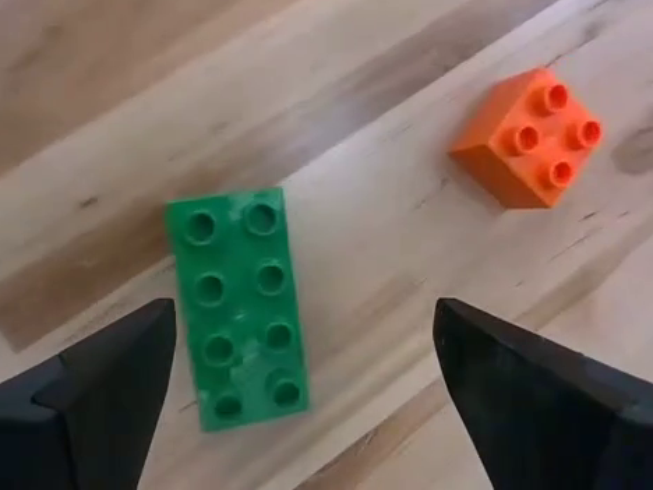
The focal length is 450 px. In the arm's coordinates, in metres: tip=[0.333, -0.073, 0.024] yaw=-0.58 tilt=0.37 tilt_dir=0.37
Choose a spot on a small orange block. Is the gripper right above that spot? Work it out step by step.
Small orange block: at (530, 133)
Going straight down, the gripper lands at: (294, 311)
Error right in the picture ≈ 0.076 m
Error up in the picture ≈ 0.051 m
Picture right, in the arm's axes = (cos(yaw), sin(yaw)) = (cos(-0.58), sin(-0.58)) = (0.836, -0.548)
Picture up, in the arm's axes = (-sin(yaw), cos(yaw)) = (0.548, 0.836)
Move = error right · picture right + error up · picture up = 0.076 · (0.836, -0.548) + 0.051 · (0.548, 0.836) = (0.091, 0.001) m
New position = tip + move = (0.333, -0.073) + (0.091, 0.001) = (0.424, -0.072) m
Distance to move = √(0.091² + 0.001²) = 0.091 m
Lined up (within 0.02 m)? 0.091 ≥ 0.02, so no
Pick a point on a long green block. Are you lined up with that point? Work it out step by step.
Long green block: at (239, 312)
Going straight down, the gripper lands at: (294, 311)
Error right in the picture ≈ -0.015 m
Error up in the picture ≈ 0.001 m
Picture right, in the arm's axes = (cos(yaw), sin(yaw)) = (cos(-0.58), sin(-0.58)) = (0.836, -0.548)
Picture up, in the arm's axes = (-sin(yaw), cos(yaw)) = (0.548, 0.836)
Move = error right · picture right + error up · picture up = -0.015 · (0.836, -0.548) + 0.001 · (0.548, 0.836) = (-0.012, 0.009) m
New position = tip + move = (0.333, -0.073) + (-0.012, 0.009) = (0.321, -0.064) m
Distance to move = √((-0.012)² + 0.009²) = 0.015 m
Lined up (within 0.02 m)? 0.015 < 0.02, so yes
